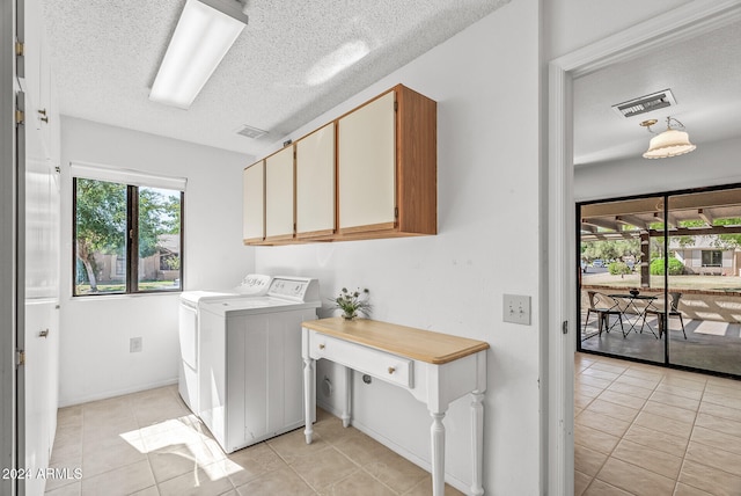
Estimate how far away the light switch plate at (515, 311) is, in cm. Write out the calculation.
Endpoints: (517, 294), (517, 324)
Real size ≈ 14.3 cm
Size in the image = 324 - 294 = 30 px
Focal length ≈ 350 px
Depth = focal length * real size / size in the image = 350 * 14.3 / 30 = 166.8 cm
